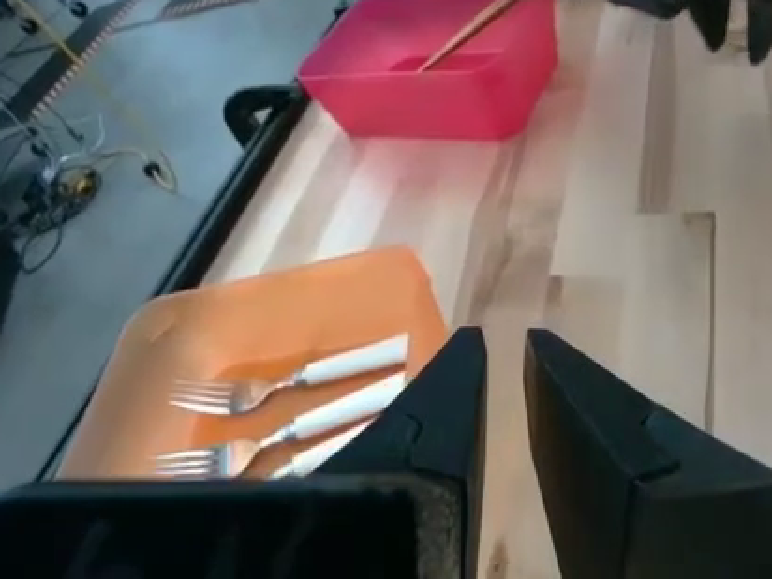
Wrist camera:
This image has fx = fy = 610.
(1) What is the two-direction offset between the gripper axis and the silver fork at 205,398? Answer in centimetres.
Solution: The move is 15.7 cm to the left and 15.3 cm down.
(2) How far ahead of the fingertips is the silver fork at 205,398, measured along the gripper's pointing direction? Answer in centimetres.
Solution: That'd be 21.3 cm.
